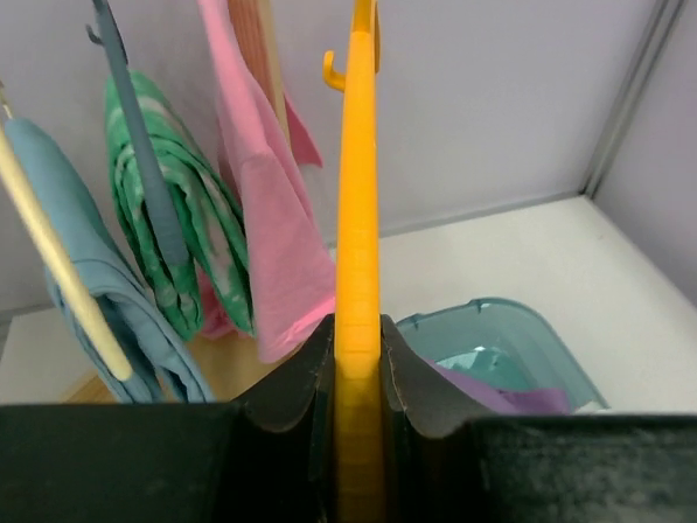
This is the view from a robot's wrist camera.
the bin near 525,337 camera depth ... 25.4 inches.
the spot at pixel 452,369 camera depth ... 26.3 inches.
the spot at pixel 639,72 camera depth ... 30.8 inches.
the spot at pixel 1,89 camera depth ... 22.1 inches.
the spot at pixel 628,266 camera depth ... 31.8 inches.
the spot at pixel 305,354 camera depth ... 4.3 inches.
